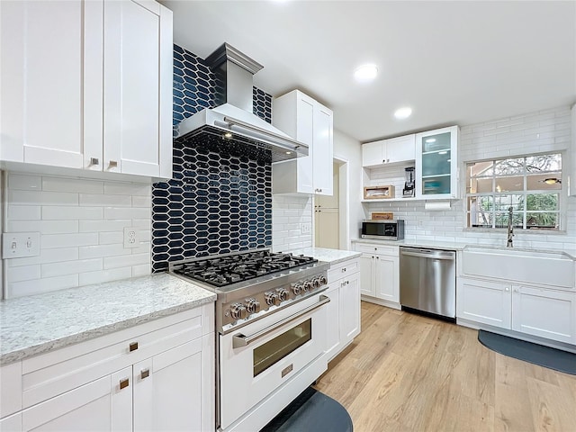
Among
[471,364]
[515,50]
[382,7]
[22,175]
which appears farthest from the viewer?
[471,364]

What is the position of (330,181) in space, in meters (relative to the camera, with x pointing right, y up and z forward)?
(0.46, 0.37, 2.72)

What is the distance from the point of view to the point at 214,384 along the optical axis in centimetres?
132

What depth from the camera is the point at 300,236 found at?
2814mm

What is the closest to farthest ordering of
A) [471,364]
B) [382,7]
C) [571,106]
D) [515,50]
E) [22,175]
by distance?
[22,175]
[382,7]
[515,50]
[471,364]
[571,106]

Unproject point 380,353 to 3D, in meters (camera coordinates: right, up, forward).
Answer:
(0.89, -1.32, 2.44)

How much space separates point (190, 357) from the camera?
1.21m

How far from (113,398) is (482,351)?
3030 millimetres

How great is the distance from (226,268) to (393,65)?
6.67 ft

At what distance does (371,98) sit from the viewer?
2600mm

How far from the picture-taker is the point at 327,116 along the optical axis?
8.71 ft

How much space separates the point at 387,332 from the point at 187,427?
7.62ft

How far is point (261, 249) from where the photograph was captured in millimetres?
2371

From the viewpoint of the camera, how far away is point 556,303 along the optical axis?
8.03ft

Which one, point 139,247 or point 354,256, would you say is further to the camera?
point 354,256

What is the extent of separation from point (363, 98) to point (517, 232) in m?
2.54

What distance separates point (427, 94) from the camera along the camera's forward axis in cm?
252

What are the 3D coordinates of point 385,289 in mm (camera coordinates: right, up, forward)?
(1366, -1026, 3543)

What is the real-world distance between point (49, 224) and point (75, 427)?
0.95 m

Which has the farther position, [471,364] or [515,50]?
[471,364]

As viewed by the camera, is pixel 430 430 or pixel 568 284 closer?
pixel 430 430

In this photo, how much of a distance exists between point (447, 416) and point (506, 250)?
1.93 meters

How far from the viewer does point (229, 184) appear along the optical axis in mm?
2125
